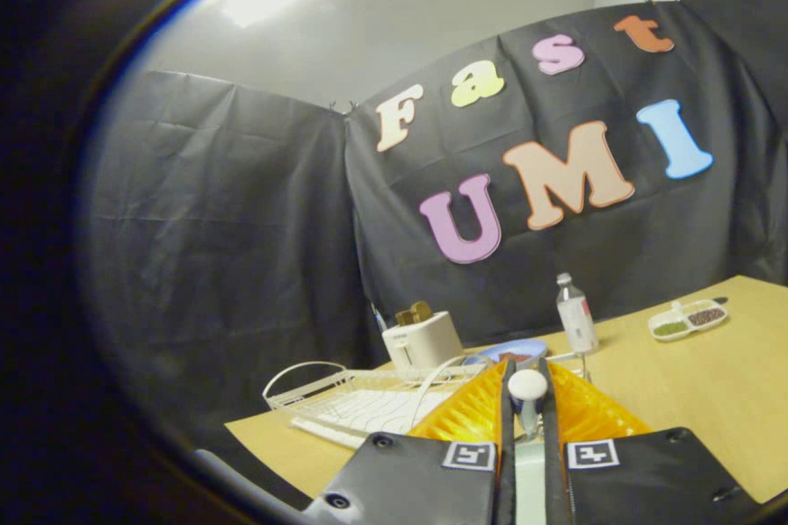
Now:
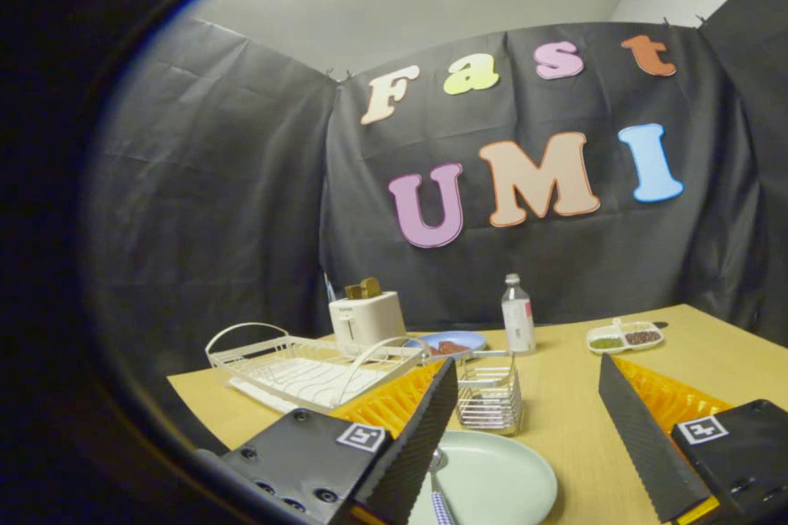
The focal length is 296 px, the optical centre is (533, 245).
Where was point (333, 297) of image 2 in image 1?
[384, 326]
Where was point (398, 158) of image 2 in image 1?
[424, 179]
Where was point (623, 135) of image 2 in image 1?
[642, 116]
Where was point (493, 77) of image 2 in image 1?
[499, 82]
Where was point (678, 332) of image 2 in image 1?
[739, 305]
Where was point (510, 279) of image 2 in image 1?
[561, 280]
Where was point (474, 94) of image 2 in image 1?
[484, 102]
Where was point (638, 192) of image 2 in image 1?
[670, 171]
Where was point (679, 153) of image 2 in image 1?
[700, 124]
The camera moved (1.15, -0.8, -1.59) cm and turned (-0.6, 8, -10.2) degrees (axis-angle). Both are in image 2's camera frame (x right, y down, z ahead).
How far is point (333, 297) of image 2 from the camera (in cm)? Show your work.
Same point in image 1: (384, 326)
Lens distortion: too large to triangulate
Depth by eye ≈ 101.0 cm
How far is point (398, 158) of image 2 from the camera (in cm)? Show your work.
Same point in image 1: (424, 179)
Lens distortion: too large to triangulate
Depth by eye ≈ 102.4 cm
